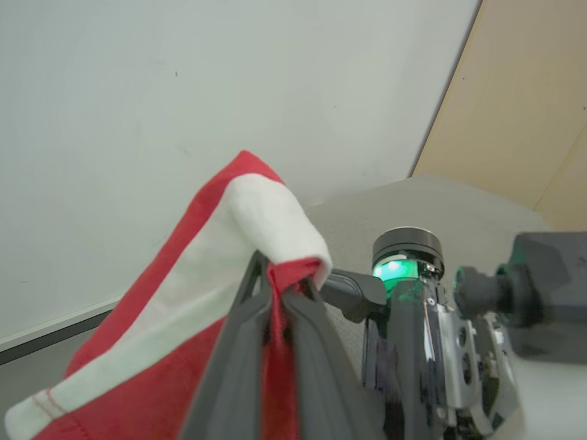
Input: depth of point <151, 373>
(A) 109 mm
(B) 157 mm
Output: A
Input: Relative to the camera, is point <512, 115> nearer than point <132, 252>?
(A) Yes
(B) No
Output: B
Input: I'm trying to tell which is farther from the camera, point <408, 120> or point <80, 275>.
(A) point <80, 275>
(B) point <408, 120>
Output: B
